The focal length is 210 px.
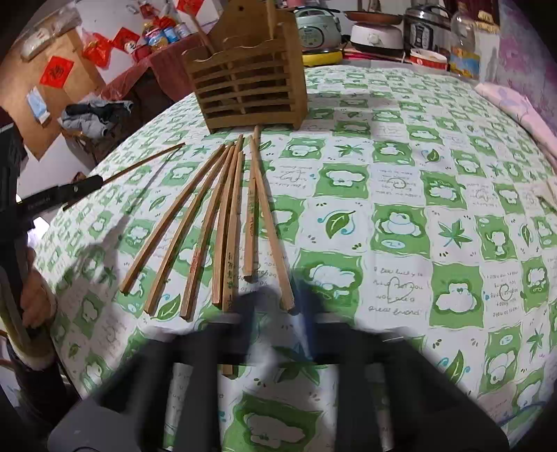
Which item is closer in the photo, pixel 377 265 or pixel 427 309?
pixel 427 309

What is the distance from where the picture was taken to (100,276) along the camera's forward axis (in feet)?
0.517

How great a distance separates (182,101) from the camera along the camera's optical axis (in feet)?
1.800

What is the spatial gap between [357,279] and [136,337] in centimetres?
16.0

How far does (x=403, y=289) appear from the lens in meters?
0.108

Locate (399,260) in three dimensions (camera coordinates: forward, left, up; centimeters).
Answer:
(12.1, -7.7, -2.4)

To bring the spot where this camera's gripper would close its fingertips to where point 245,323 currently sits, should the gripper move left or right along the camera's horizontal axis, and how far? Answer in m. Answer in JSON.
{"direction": "left", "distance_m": 0.021}

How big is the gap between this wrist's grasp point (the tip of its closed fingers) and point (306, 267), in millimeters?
19

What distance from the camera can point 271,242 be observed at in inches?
5.89

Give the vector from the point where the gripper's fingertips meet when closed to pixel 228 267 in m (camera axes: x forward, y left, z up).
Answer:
(0.012, 0.036, 0.006)

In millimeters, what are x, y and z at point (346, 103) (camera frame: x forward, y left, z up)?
(282, -104, 184)

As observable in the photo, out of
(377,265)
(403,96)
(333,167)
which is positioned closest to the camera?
(377,265)

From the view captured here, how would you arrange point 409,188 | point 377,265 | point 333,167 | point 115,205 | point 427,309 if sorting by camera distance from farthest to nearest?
point 115,205 > point 333,167 > point 409,188 > point 377,265 > point 427,309

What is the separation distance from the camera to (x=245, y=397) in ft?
0.283

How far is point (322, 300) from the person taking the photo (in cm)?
11.8

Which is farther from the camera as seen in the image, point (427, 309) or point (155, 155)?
point (155, 155)

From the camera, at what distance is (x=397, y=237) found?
13.1 cm

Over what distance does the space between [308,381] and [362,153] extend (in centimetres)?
19.7

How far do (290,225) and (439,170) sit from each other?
0.509 feet

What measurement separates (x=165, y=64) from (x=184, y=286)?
187.2cm

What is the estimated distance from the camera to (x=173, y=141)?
1.025ft

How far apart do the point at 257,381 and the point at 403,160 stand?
0.214m

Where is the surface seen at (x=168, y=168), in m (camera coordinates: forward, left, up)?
(0.255, 0.149, 0.073)

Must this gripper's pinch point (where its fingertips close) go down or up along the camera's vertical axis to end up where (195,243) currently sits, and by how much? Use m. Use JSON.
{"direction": "up", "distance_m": 0.019}

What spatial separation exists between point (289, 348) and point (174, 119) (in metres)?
0.501

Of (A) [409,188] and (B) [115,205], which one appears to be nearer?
(A) [409,188]

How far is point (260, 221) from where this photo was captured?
16.6 centimetres
